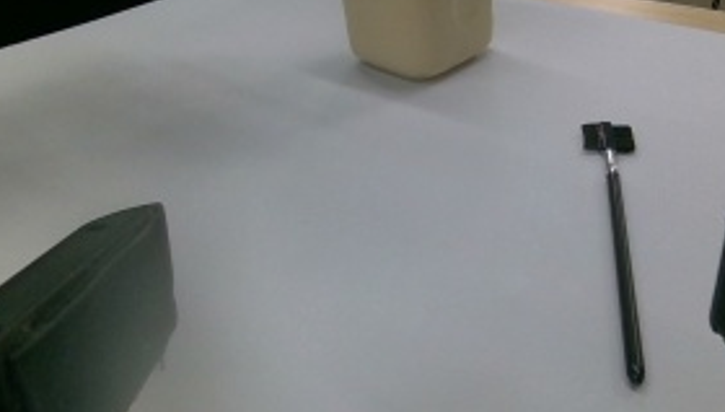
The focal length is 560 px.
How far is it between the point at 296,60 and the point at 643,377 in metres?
0.33

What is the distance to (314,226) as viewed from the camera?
0.27 meters

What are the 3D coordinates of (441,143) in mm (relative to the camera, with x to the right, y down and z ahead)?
(44, -34, 308)

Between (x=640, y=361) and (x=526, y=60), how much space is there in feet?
0.81

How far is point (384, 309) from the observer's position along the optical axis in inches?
8.61

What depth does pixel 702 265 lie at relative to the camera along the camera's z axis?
21.4 cm

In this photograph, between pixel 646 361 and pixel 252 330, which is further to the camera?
pixel 252 330

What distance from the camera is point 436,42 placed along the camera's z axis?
1.153 ft

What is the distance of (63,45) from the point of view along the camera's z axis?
0.53 metres

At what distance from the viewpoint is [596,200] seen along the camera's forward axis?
25.2 cm

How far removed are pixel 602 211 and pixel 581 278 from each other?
0.04 meters

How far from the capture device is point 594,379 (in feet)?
0.60

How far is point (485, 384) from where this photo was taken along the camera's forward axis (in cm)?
18.7

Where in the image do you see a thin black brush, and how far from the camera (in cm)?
[617, 247], 22.3 cm

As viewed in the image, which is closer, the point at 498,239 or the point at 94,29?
the point at 498,239

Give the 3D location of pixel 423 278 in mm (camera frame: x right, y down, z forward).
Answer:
(25, 29, 229)

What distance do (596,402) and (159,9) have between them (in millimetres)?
564

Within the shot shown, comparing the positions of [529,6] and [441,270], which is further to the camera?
[529,6]
